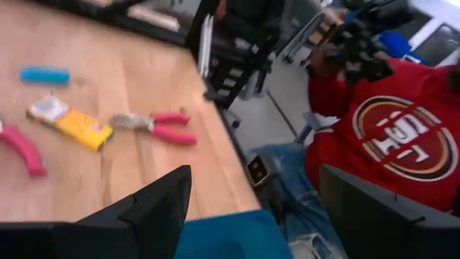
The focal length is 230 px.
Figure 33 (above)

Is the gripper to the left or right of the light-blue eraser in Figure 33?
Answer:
right
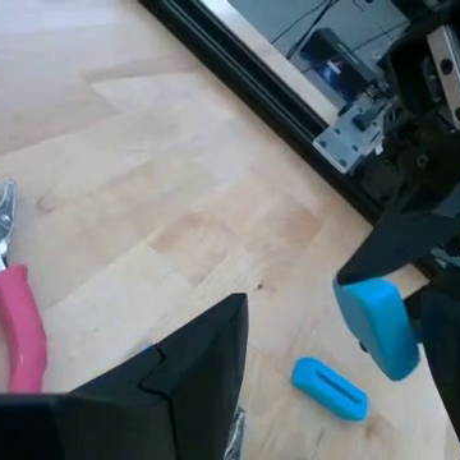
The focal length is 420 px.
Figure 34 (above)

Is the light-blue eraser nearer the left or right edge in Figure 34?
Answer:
right
